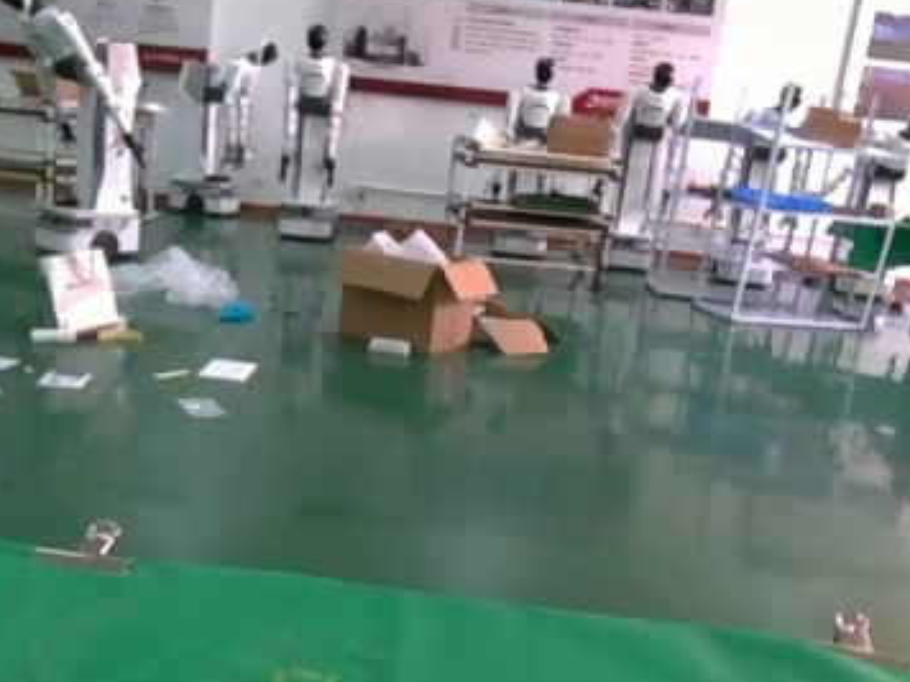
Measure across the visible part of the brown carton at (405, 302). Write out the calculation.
Actual size: about 57.1 cm
Edge pixels: (340, 296), (473, 309)
Size in the image = sqrt((473 - 340)^2 + (309 - 296)^2) = 134 px
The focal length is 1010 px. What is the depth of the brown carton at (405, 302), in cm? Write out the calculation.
Distance from the camera = focal length * actual size / size in the image = 1010 * 57.1 / 134 = 430.4 cm
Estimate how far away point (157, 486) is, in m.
2.80
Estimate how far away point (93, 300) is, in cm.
396.5
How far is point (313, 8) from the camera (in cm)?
690.4
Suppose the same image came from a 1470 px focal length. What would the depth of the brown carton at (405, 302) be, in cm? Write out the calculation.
Distance from the camera = focal length * actual size / size in the image = 1470 * 57.1 / 134 = 626.4 cm
